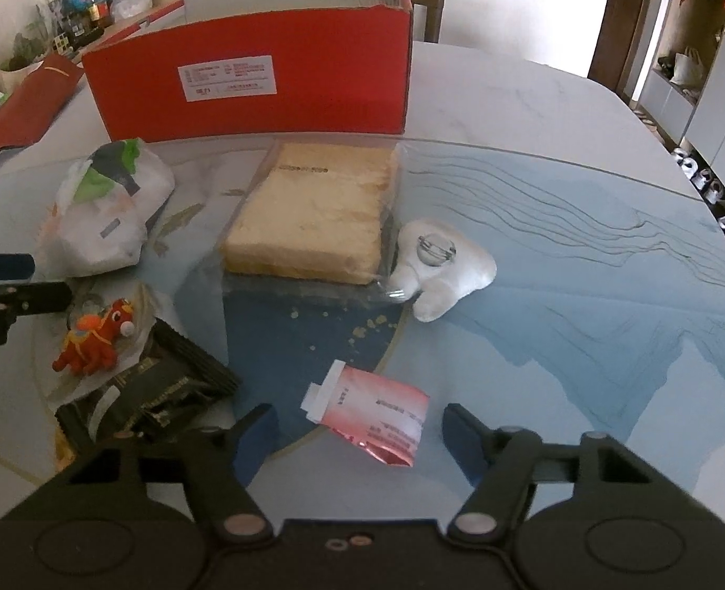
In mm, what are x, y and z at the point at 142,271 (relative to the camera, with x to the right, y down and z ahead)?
(-134, -16, 214)

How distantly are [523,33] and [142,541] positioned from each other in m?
1.304

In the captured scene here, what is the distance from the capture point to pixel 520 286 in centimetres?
20.6

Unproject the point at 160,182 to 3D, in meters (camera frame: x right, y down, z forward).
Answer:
(-0.143, -0.082, 0.246)

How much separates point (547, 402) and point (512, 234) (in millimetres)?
111

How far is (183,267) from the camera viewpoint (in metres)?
0.214

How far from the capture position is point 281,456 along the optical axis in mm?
151

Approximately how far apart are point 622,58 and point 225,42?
3140mm

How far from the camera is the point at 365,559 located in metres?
0.048

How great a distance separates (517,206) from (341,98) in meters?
0.152

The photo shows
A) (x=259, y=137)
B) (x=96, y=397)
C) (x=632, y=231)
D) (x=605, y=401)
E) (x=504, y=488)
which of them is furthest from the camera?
(x=259, y=137)

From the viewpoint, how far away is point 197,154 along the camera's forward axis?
0.952 ft

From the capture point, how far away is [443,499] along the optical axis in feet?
0.461

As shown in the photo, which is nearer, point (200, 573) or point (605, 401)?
point (200, 573)

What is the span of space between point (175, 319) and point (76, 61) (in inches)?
32.14

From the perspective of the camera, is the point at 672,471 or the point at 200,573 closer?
the point at 200,573

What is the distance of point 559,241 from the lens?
0.749ft

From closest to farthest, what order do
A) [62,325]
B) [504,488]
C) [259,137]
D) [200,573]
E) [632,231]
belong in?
[200,573] < [504,488] < [62,325] < [632,231] < [259,137]

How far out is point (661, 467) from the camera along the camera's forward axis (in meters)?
0.139

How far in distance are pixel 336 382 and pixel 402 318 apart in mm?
59

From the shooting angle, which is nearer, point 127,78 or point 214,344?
point 214,344

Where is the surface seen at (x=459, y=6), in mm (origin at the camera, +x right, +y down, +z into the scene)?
(276, -837, 879)

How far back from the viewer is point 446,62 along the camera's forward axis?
0.413 meters
